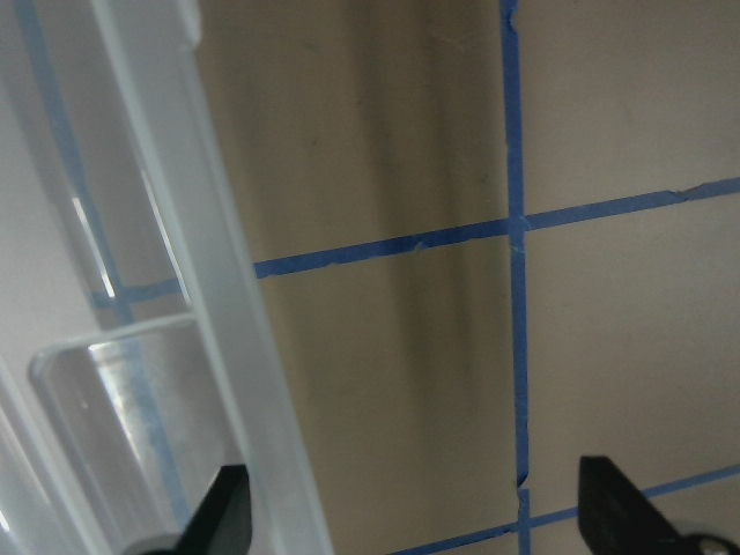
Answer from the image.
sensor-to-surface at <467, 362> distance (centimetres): 35.5
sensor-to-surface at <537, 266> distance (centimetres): 34.1
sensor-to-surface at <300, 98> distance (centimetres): 28.3
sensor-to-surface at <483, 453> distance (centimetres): 38.3
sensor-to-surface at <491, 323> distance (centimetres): 34.9
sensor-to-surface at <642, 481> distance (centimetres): 42.0
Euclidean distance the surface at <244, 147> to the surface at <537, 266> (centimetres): 19.1
